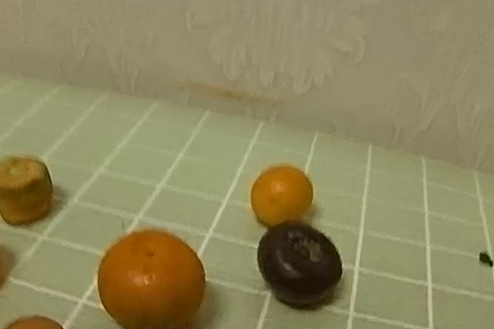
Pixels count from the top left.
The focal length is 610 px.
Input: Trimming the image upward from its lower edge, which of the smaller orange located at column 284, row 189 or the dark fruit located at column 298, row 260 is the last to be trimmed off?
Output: the smaller orange
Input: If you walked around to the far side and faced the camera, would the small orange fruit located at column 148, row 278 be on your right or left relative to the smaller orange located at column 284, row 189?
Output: right
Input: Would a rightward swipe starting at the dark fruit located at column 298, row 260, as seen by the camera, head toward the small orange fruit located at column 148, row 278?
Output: no
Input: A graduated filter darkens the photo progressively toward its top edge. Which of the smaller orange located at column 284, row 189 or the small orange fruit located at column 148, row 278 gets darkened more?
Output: the smaller orange
